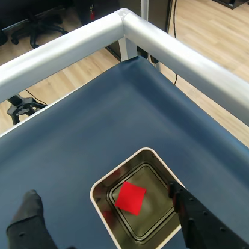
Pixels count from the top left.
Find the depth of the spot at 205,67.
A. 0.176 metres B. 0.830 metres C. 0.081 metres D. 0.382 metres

A.

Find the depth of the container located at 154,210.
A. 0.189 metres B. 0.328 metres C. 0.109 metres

A.

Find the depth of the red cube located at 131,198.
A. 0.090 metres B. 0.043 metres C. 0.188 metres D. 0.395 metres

C.

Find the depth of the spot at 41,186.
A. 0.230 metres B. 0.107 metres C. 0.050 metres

A.

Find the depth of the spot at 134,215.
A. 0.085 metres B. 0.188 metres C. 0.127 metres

B.

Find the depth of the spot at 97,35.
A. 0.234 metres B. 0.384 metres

A.

